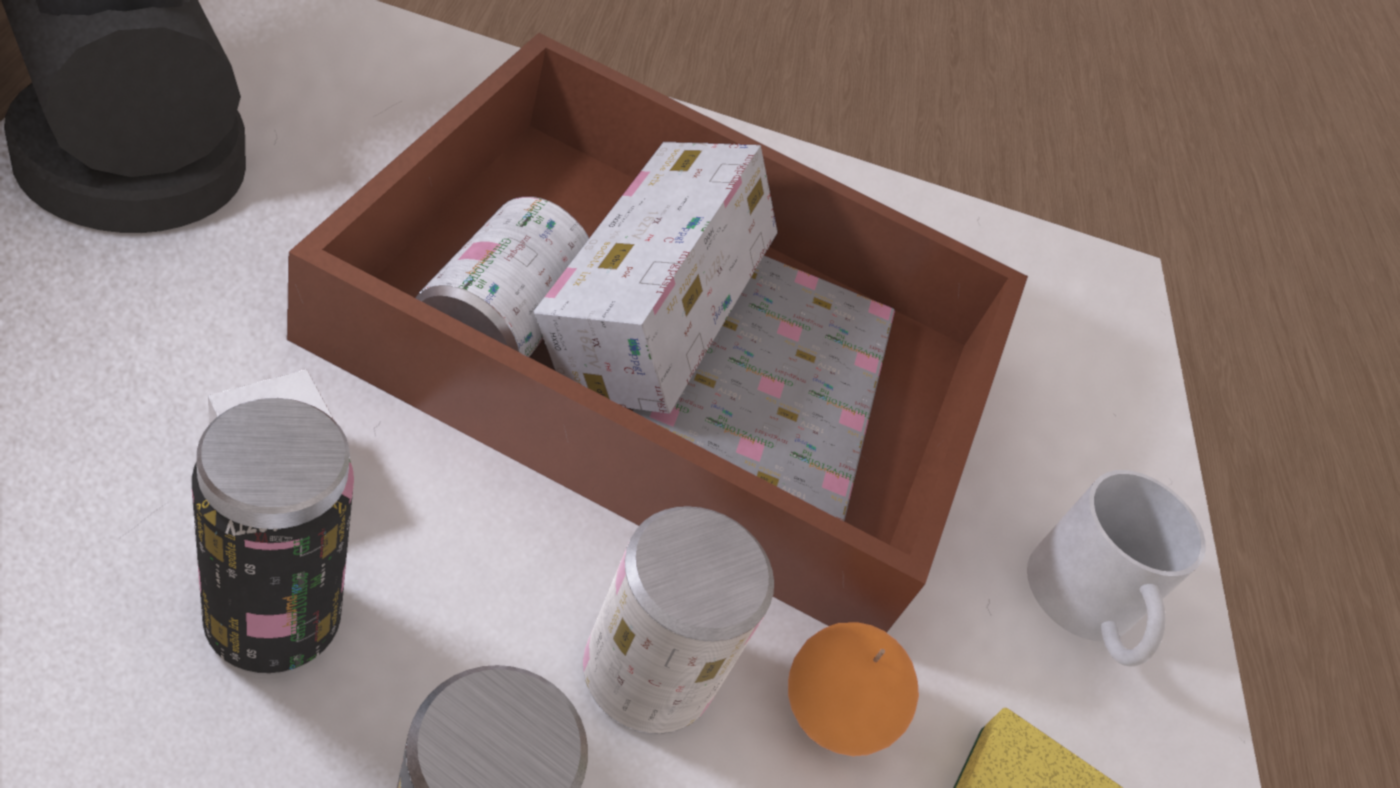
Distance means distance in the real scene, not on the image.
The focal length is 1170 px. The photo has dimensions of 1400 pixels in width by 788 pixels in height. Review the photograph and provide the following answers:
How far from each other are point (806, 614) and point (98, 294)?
0.463 metres

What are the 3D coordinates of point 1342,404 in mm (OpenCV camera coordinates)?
(1134, 19, 2065)

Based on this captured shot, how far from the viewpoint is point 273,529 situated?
0.488 m

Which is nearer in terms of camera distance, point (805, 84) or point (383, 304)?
point (383, 304)

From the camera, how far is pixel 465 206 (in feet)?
2.724

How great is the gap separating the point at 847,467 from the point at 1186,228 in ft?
5.956

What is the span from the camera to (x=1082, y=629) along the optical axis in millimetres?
730

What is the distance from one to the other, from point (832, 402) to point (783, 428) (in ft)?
0.154

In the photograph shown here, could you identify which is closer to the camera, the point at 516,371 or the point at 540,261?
the point at 516,371

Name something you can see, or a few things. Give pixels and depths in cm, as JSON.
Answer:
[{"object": "box", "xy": [661, 274], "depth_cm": 69.8}, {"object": "book", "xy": [788, 384], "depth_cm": 77.8}]

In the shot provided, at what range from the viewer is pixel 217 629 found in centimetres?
55.3

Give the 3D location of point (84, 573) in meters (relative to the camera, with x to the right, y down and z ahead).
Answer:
(-0.309, 0.090, 0.587)

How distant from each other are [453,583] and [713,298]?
0.801 feet

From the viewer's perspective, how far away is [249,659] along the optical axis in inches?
22.17

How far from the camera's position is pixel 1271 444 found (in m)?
1.939

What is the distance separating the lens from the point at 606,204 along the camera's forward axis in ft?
2.866

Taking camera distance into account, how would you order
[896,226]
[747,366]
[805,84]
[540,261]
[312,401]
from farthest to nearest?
[805,84], [896,226], [747,366], [540,261], [312,401]

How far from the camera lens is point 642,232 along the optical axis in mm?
737
